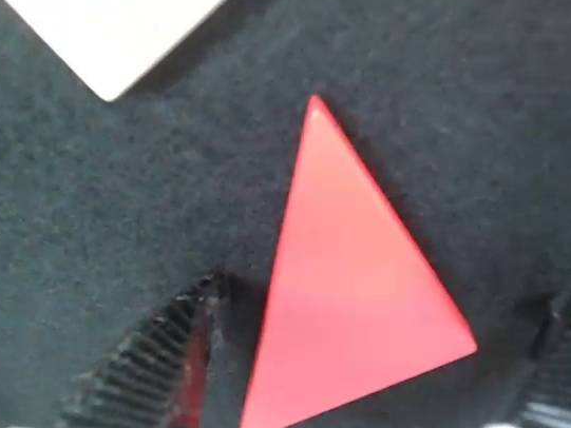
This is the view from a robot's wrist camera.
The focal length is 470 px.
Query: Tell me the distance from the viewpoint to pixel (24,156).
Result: 10.4 centimetres.
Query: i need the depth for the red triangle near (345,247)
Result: 10.2 centimetres.
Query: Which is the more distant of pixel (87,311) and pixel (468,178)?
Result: Pixel (87,311).
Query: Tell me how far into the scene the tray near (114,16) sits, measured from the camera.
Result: 8.5 centimetres.
